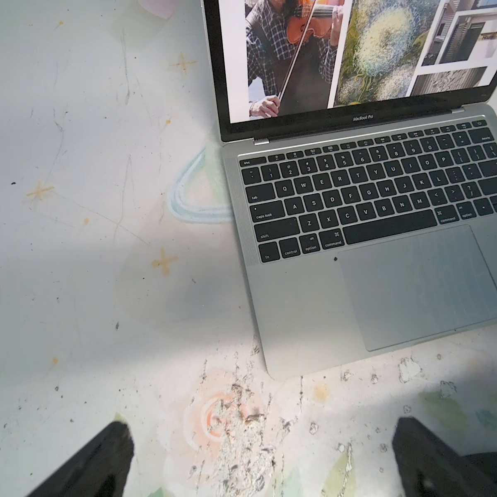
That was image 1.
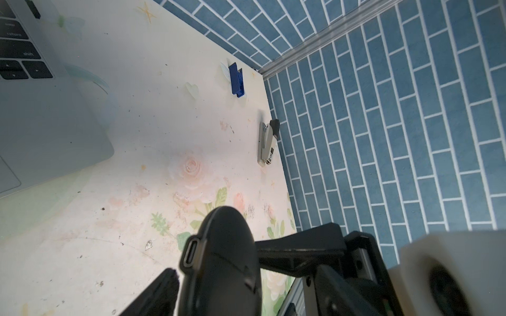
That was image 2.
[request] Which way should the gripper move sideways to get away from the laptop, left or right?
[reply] Right
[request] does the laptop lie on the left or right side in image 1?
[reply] Right
